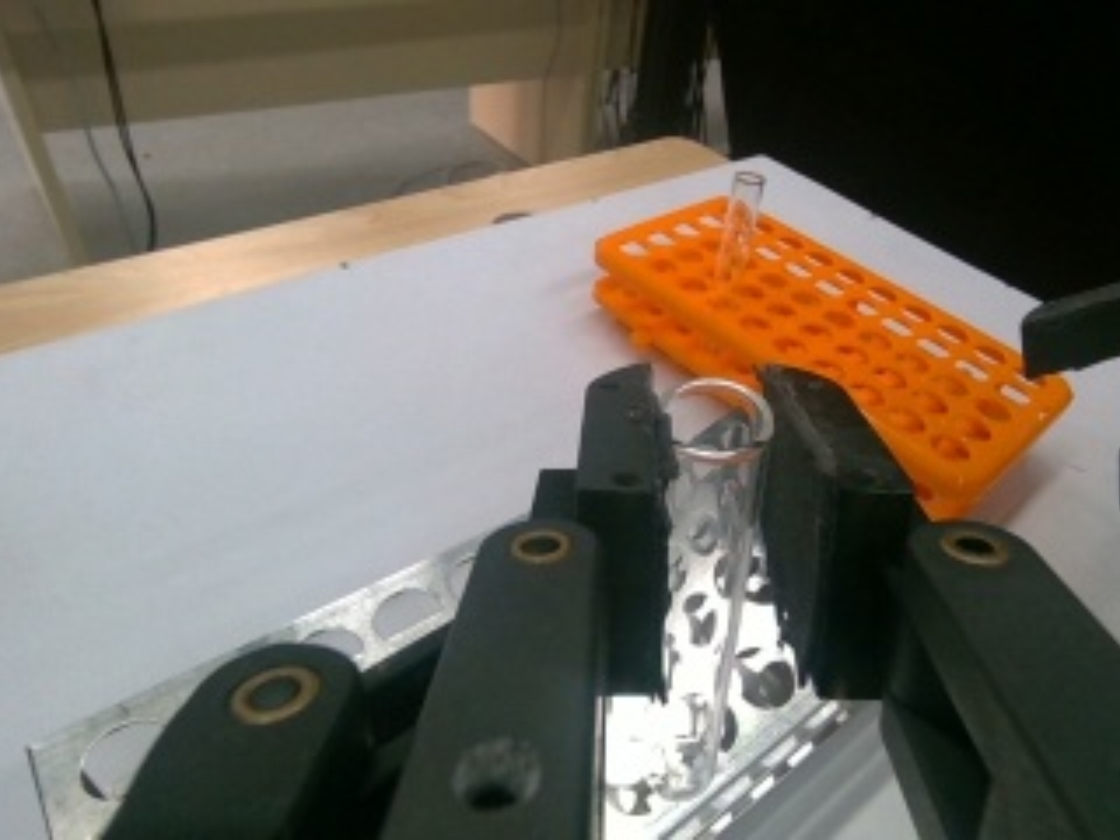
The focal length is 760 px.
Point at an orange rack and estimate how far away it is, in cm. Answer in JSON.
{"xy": [817, 316], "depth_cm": 40.3}
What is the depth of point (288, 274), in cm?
48.1
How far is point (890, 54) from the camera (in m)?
1.16
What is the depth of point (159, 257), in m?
0.48
